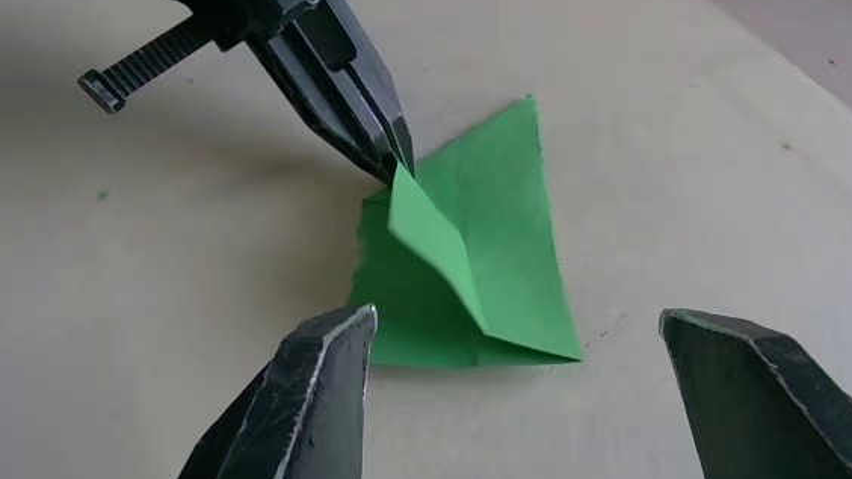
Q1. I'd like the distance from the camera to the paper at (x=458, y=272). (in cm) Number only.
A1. 18.3

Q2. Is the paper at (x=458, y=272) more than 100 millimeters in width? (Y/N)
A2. N

